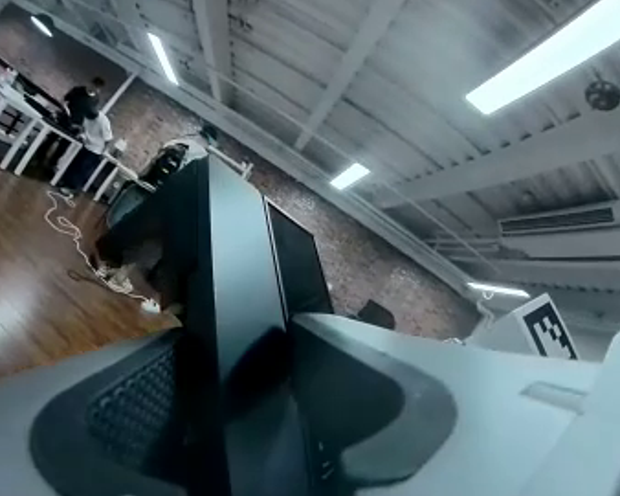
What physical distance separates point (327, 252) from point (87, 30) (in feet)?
20.307

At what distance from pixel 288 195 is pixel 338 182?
116.7 centimetres

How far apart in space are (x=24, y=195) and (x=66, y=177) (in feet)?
4.035

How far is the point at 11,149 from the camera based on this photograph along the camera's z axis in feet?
5.352

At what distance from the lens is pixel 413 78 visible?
2.146 metres

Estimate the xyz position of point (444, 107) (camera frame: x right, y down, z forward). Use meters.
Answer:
(1.287, -1.191, 2.298)

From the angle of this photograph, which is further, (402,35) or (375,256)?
(375,256)

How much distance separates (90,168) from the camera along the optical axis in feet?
9.679

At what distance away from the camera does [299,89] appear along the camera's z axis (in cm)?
312.4

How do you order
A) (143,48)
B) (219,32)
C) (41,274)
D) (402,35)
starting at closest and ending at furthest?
(41,274)
(402,35)
(219,32)
(143,48)

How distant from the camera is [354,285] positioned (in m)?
5.029

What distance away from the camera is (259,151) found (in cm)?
447.8

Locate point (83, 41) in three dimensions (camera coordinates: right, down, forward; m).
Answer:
(-4.142, -3.787, 3.072)

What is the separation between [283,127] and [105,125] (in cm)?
278.2

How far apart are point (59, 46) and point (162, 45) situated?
312.8cm

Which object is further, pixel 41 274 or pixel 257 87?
pixel 257 87

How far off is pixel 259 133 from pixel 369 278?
125.42 inches

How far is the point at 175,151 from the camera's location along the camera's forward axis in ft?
6.192

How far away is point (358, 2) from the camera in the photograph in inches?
63.66

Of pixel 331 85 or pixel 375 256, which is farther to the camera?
pixel 375 256

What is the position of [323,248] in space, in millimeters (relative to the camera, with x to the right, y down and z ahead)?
(236, 18, 4866)

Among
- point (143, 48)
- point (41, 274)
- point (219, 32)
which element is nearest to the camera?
point (41, 274)

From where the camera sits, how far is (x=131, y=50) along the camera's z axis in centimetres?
336.5
